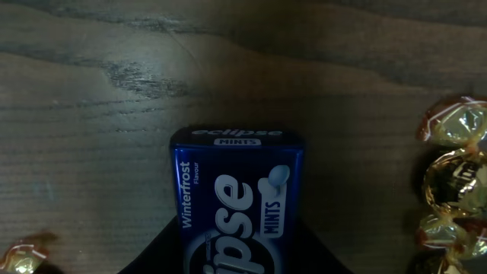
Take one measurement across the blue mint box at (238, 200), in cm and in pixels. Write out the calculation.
Actual size ~ 3.6 cm
Endpoints: (176, 200), (297, 200)
Apparent size = 297 - 176 = 121 px
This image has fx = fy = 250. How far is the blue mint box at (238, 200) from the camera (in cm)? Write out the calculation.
Distance = focal length * actual size / apparent size = 250 * 3.6 / 121 = 7.4 cm
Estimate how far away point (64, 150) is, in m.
0.09
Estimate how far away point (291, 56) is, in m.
0.09
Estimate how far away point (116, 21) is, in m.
0.08
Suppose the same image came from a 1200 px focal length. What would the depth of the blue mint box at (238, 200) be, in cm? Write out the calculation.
Distance = focal length * actual size / apparent size = 1200 * 3.6 / 121 = 35.7 cm
